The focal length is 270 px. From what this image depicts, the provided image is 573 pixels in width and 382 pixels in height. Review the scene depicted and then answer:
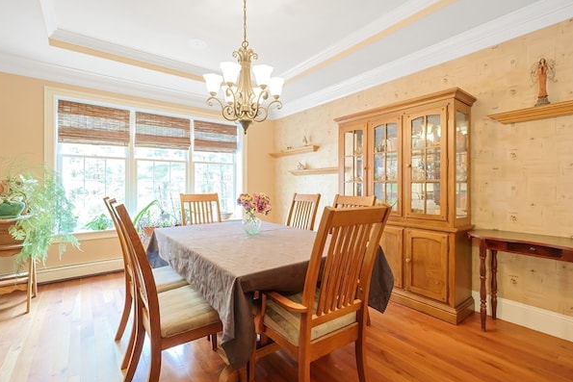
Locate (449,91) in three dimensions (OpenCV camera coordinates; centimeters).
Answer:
(139, -85, 233)

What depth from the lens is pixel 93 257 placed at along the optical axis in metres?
3.44

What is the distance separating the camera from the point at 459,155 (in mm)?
2528

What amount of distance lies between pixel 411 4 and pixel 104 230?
427 cm

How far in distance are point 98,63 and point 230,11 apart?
5.86 feet

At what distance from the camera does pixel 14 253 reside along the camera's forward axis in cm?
245

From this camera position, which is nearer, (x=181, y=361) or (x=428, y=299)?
(x=181, y=361)

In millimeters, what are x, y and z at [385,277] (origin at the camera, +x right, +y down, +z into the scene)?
(648, 568, 1787)

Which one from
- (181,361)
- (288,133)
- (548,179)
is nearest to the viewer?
(181,361)

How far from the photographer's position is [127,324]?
2.24 meters

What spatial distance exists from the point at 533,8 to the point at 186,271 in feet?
10.8

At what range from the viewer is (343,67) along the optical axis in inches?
127

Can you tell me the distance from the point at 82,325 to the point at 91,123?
2.51 m

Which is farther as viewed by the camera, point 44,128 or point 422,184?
point 44,128

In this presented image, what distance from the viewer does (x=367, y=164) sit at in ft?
10.0

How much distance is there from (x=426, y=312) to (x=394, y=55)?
2.63 m

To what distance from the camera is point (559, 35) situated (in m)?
2.13

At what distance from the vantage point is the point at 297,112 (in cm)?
456

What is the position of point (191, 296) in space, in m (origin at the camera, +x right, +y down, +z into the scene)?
(-0.59, 0.65, 1.64)

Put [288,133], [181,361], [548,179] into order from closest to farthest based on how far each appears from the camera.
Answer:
[181,361] → [548,179] → [288,133]

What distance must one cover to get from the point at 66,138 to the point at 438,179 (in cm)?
425

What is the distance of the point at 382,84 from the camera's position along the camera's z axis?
10.9 ft
